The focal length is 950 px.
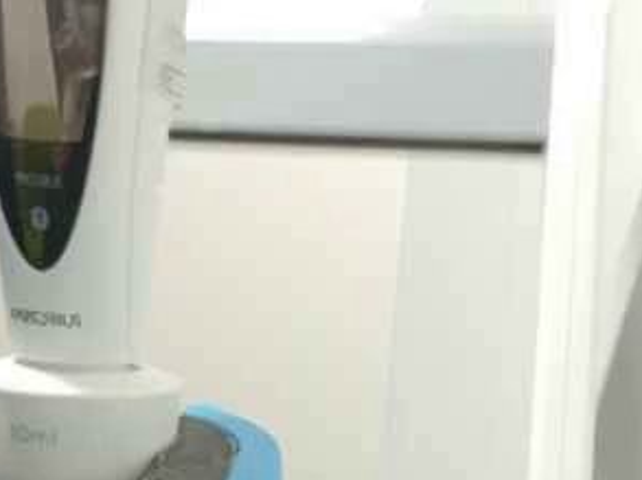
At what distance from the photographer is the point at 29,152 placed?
11.2 centimetres

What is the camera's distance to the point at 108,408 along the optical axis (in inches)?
4.38

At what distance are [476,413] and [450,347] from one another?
5.6 cm

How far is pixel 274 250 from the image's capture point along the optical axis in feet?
3.989

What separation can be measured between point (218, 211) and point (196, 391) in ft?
0.759

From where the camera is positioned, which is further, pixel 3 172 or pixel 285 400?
pixel 285 400

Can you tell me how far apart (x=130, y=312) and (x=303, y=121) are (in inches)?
9.95

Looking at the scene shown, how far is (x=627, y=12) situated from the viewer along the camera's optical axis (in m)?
0.412

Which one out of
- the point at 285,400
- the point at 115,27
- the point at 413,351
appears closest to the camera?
the point at 115,27

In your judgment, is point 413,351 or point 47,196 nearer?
point 47,196

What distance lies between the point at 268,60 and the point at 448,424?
233 mm

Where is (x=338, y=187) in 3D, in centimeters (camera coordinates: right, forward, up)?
(2.2, 120.8, 6.5)

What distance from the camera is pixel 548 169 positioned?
13.33 inches

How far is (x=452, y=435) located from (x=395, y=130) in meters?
0.208

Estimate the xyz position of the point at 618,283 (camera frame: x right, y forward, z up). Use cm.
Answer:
(12.3, 38.8, -1.8)

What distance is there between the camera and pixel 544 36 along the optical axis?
1.175ft

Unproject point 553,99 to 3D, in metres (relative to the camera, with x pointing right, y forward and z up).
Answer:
(0.084, 0.348, 0.050)

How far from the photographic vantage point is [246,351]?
120.5cm

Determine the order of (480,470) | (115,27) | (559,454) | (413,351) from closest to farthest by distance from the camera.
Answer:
1. (115,27)
2. (559,454)
3. (480,470)
4. (413,351)

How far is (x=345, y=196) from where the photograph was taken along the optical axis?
120.5 centimetres

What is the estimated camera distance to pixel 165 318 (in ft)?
4.034

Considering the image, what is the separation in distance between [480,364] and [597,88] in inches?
7.16

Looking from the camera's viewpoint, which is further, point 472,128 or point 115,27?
point 472,128
